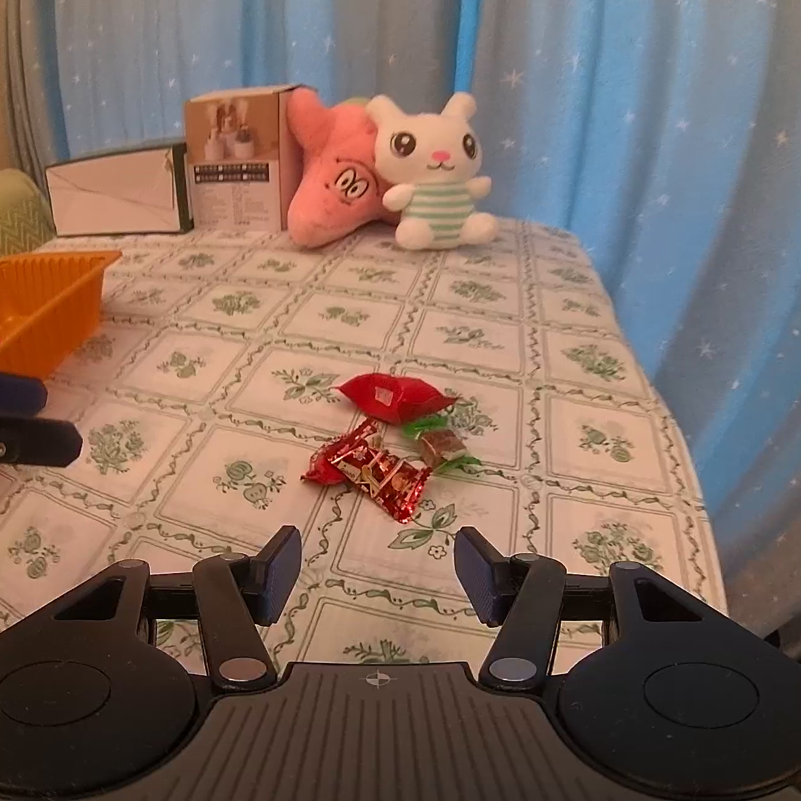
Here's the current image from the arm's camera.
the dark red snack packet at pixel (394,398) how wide ~0.027 meters.
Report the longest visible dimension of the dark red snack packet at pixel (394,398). ~0.063 meters.
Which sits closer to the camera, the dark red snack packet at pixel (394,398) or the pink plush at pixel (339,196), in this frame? The dark red snack packet.
